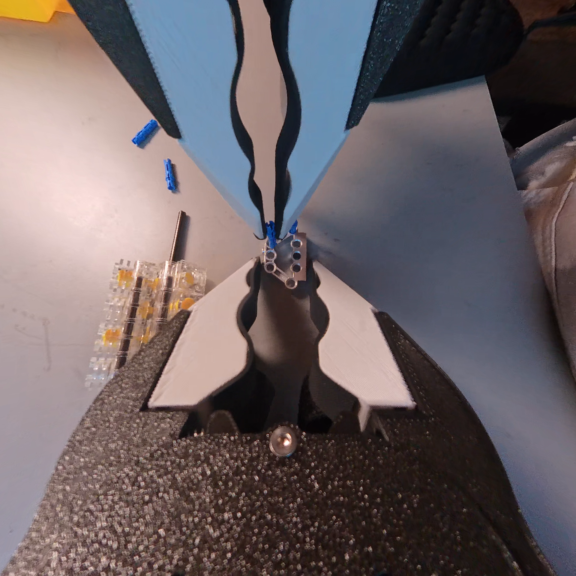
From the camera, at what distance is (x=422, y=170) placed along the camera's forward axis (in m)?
0.18

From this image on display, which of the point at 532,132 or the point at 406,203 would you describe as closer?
the point at 406,203

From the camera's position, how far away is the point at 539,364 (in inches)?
5.63

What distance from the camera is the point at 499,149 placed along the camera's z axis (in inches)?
7.26

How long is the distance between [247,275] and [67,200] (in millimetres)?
148

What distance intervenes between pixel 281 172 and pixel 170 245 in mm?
94

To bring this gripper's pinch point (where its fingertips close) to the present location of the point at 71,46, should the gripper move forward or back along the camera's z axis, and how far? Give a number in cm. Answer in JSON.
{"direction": "forward", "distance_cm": 4.9}

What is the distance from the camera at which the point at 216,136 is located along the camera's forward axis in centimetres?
8.5

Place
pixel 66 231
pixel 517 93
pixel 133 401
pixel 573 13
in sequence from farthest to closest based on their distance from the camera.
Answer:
pixel 573 13
pixel 517 93
pixel 66 231
pixel 133 401

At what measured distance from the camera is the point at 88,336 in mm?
141

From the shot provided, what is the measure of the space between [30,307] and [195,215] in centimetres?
11.2

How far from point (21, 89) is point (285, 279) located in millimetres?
257

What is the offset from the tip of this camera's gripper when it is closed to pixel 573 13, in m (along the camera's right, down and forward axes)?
(1.289, -1.222, 0.938)

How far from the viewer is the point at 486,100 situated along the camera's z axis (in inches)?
7.77

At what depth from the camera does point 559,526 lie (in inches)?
4.79

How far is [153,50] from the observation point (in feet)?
0.21

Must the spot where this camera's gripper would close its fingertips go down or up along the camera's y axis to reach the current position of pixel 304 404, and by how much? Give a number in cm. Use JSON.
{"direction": "down", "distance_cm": 7.9}

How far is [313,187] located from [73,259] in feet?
0.51

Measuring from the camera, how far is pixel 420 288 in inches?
6.08

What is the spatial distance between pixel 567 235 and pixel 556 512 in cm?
15.0

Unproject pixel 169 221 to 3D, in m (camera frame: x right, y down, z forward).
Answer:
(-0.080, -0.045, 0.163)

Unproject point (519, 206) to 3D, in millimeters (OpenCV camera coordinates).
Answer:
(164, -58, 171)

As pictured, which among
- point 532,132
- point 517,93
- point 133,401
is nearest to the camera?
point 133,401

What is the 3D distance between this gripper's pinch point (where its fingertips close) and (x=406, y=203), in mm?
97

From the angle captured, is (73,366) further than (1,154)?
No

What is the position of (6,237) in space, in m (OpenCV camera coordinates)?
(-0.182, -0.032, 0.156)

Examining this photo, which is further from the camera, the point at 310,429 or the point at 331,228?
the point at 331,228
